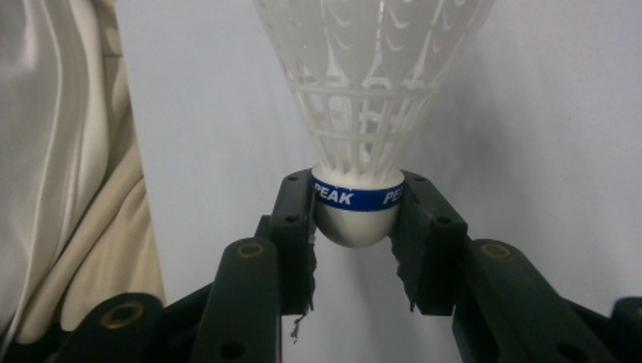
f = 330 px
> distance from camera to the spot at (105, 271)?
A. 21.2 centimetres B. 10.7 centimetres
A
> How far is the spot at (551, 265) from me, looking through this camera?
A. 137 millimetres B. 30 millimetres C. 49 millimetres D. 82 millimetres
A
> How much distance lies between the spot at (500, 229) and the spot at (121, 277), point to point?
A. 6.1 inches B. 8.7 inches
B
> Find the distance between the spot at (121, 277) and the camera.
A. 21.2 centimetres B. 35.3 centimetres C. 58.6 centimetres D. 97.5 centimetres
A
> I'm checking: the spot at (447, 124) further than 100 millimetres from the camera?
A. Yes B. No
A
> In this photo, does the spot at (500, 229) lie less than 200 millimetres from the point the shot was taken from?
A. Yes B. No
A
